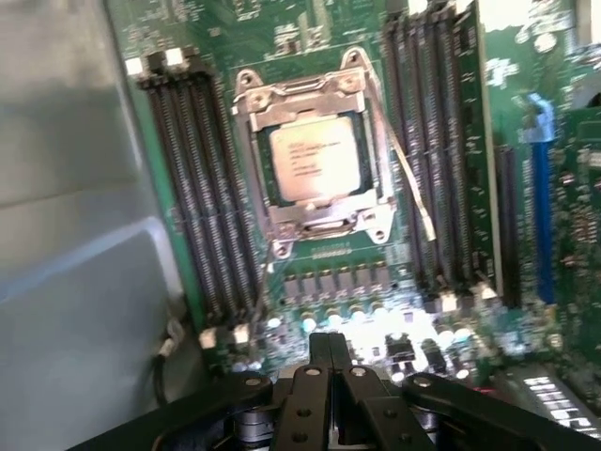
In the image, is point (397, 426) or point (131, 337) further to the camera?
point (131, 337)

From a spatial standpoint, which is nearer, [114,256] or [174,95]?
[114,256]

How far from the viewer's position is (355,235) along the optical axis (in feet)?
0.683

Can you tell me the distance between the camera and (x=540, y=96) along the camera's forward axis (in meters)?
0.186

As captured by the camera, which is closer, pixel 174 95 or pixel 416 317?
pixel 174 95

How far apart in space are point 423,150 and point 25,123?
17.3cm

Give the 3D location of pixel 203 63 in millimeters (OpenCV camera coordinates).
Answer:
(-46, -79, 174)

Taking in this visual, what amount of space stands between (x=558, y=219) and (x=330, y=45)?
0.473 feet

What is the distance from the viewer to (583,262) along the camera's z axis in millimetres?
170

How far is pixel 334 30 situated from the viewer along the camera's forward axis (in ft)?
0.604

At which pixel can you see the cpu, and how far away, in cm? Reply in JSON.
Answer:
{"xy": [315, 162], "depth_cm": 19.2}

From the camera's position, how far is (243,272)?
217 millimetres

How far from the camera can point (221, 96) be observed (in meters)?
0.195

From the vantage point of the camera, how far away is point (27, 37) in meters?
0.132

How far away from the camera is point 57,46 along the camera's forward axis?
0.486 feet

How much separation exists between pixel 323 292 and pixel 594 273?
130 millimetres

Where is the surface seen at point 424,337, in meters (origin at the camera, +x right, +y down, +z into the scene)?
(0.075, 0.065, 0.221)

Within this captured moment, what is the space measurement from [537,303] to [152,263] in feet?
0.724
